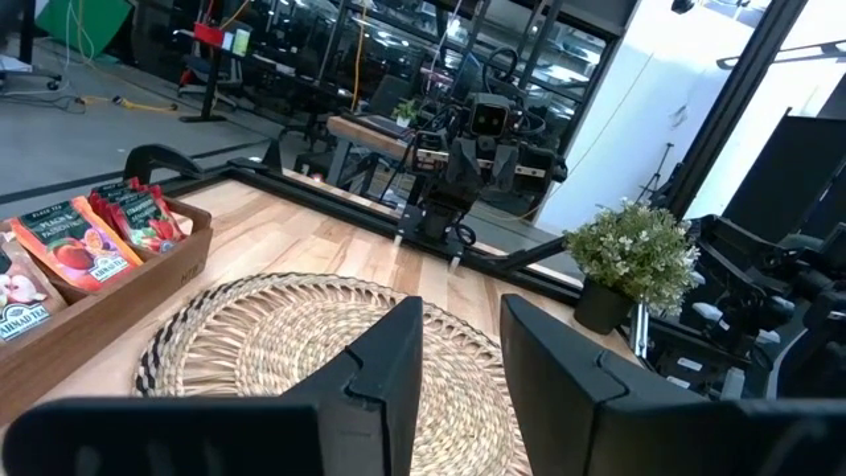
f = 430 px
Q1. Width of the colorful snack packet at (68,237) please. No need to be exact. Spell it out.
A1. Seven centimetres.

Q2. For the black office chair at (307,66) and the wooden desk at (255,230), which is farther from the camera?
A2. The black office chair.

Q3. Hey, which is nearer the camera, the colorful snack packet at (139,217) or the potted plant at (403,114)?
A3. The colorful snack packet.

